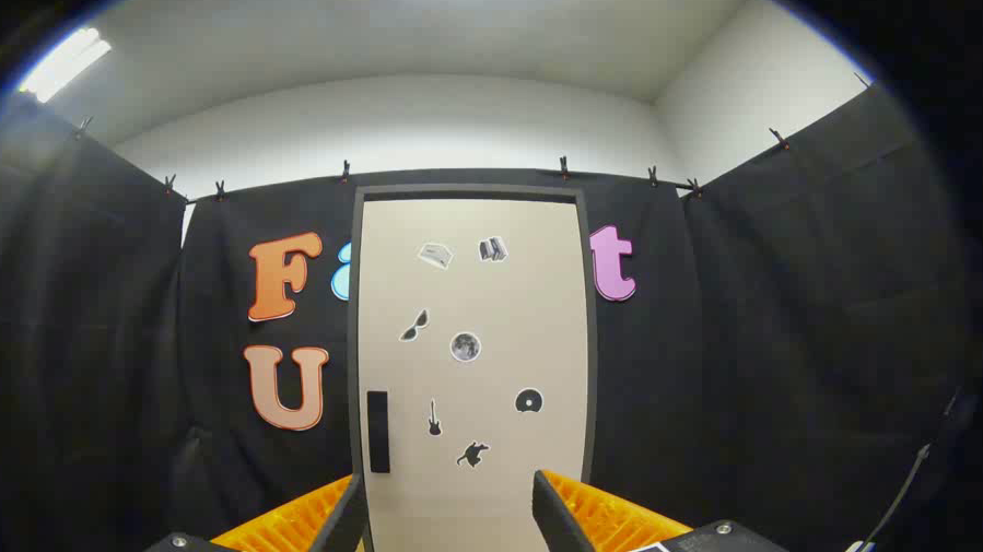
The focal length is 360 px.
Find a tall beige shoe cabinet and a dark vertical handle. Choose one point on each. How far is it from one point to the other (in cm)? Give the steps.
Tall beige shoe cabinet: at (471, 392), depth: about 50.7 cm
Dark vertical handle: at (379, 431), depth: about 48.2 cm
Difference in the image plane: about 14.4 cm
Depth difference = 50.7 - 48.2 = 2.5 cm
Straight-line distance = sqrt(difference in the image plane^2 + depth difference^2) = sqrt(14.4^2 + 2.5^2) = 14.6 cm
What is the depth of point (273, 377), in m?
1.015
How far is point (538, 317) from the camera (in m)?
0.518
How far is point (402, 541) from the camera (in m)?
0.492
